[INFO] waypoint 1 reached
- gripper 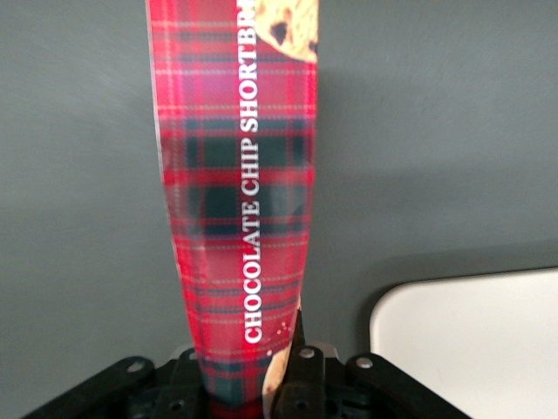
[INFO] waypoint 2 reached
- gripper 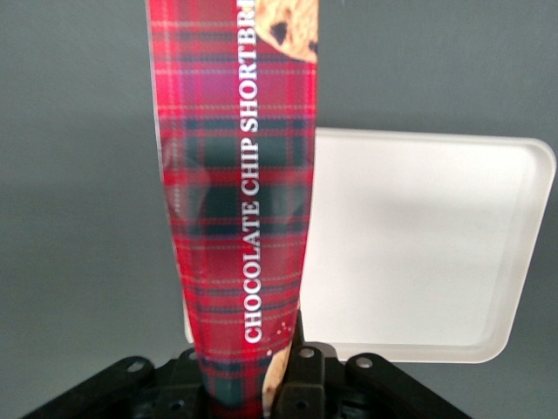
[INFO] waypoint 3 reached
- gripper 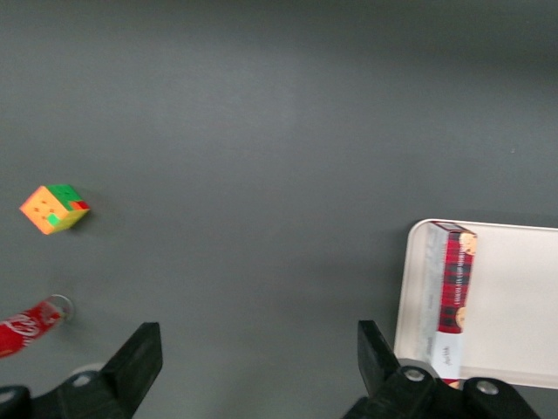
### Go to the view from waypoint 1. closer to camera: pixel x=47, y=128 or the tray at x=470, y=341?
pixel x=47, y=128

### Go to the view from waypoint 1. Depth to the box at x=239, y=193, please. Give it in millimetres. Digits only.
75

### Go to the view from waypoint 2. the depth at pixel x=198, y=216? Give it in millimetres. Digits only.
76

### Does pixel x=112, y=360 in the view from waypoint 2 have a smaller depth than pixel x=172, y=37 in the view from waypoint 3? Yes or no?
Yes.

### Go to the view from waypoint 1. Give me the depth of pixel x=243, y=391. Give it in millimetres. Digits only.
87

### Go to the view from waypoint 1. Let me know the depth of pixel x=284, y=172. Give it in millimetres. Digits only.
75

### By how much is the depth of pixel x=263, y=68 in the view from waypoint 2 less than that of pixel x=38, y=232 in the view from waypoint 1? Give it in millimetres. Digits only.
130

